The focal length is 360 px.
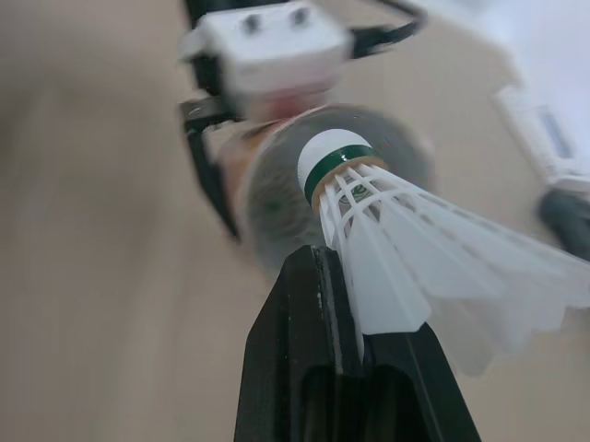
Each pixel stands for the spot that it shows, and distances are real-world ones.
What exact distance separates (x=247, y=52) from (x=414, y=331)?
0.337 ft

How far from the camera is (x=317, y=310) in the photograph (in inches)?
2.45

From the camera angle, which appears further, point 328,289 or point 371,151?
point 371,151

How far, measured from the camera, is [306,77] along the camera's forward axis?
0.415 feet

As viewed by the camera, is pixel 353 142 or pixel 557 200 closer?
pixel 353 142

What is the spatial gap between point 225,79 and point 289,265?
8.9cm

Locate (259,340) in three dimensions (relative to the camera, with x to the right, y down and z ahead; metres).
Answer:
(-0.007, 0.021, 0.064)

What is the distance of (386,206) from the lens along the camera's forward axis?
0.07 m

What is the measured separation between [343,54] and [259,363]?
0.11 metres

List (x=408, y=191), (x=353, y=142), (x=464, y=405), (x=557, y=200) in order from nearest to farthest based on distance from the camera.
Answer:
(x=464, y=405)
(x=408, y=191)
(x=353, y=142)
(x=557, y=200)

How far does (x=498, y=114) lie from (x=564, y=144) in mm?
103

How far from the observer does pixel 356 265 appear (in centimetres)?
6.8

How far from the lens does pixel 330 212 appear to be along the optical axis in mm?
88

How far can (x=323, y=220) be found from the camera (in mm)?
94

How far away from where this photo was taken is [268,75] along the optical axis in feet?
0.40

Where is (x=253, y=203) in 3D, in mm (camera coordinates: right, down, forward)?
(-15, -7, 124)

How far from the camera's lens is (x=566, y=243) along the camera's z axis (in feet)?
1.32

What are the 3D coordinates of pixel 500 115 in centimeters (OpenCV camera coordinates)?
(29.6, -15.8, 51.9)

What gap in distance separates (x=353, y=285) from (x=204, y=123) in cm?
15.0

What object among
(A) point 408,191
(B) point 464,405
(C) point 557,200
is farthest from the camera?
(C) point 557,200

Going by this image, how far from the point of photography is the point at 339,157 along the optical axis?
9.7 cm

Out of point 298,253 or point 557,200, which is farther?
point 557,200

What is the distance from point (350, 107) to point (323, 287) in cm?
7.7
